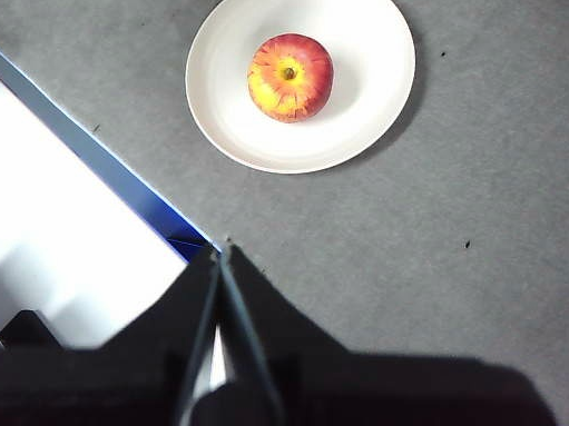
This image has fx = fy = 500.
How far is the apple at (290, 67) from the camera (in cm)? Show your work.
Actual size ≈ 7.1 cm
Opposite edges: (290, 33), (290, 121)
Size in the image = 121 - 33 = 88 px
Depth = focal length × actual size / size in the image = 500 × 7.1 / 88 = 40.3 cm
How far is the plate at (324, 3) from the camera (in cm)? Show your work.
Actual size ≈ 20.1 cm
Opposite edges: (186, 70), (413, 70)
Size in the image = 413 - 186 = 227 px
Depth = focal length × actual size / size in the image = 500 × 20.1 / 227 = 44.3 cm
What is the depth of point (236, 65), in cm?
48.3
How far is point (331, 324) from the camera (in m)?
0.393
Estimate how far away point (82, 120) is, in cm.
50.5
